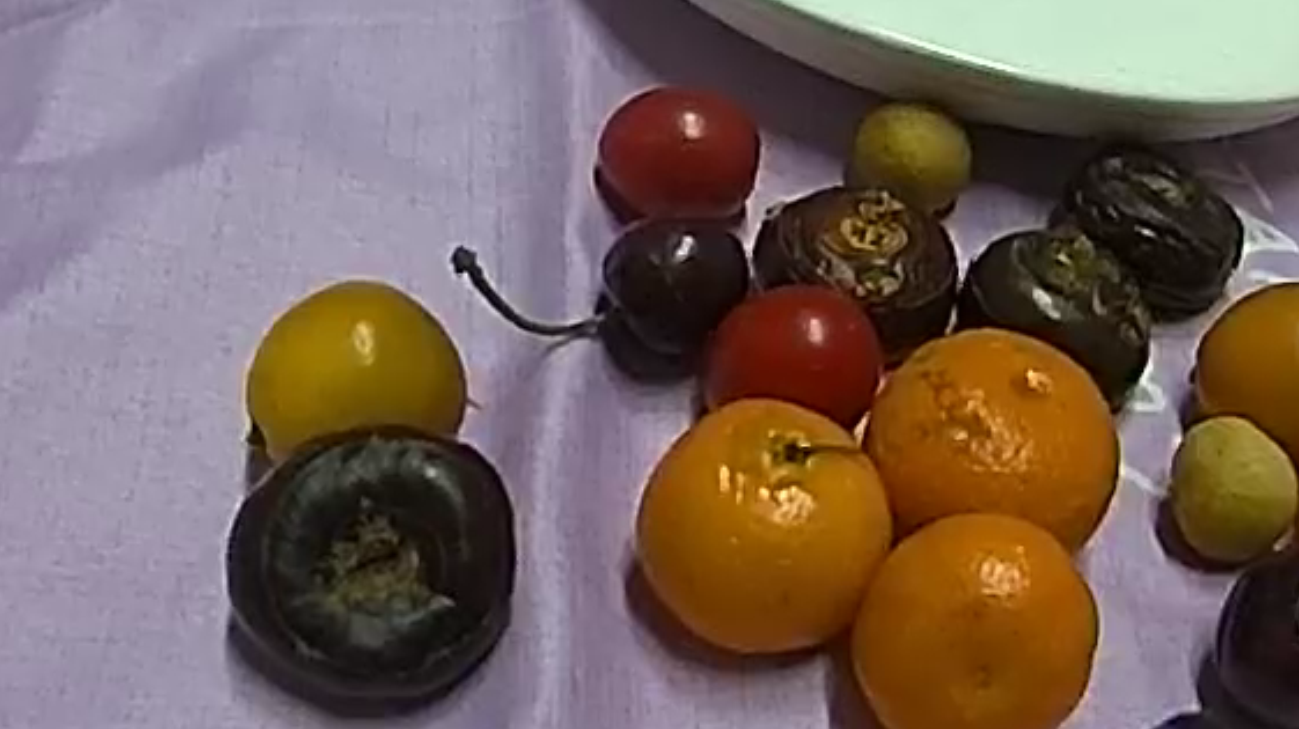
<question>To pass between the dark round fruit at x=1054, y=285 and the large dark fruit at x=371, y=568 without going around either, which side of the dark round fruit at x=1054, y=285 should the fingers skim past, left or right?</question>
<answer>left</answer>
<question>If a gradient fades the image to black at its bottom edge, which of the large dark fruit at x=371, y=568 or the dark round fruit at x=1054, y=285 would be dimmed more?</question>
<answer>the large dark fruit</answer>
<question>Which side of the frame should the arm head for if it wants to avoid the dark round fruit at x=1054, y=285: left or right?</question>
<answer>left</answer>
